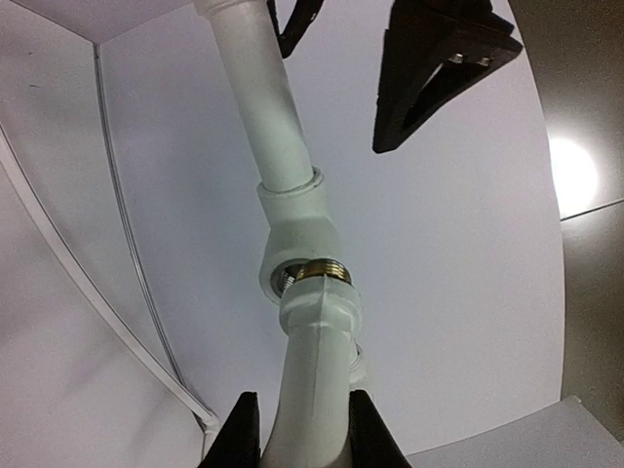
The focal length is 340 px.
Estimate the camera's range to the surface at (468, 279). Use centimeters. Just the number.
=> 63.5
Can you tell if the surface at (592, 286) is more than 50 centimetres away from the camera?
=> yep
In this picture, how far from the camera is the surface at (496, 77)? Use centimeters. Just the number.
=> 56.9
what depth is the surface at (176, 139) at
Use centimeters. Just the number.
=> 61.5
Quick one: depth of the surface at (362, 28)? Use centimeters. Just the number.
=> 56.9
What's the depth to the surface at (419, 415)? Use centimeters. Just the number.
=> 68.7
From the camera, how far is the surface at (534, 38)? Use centimeters. Just the number.
=> 57.6
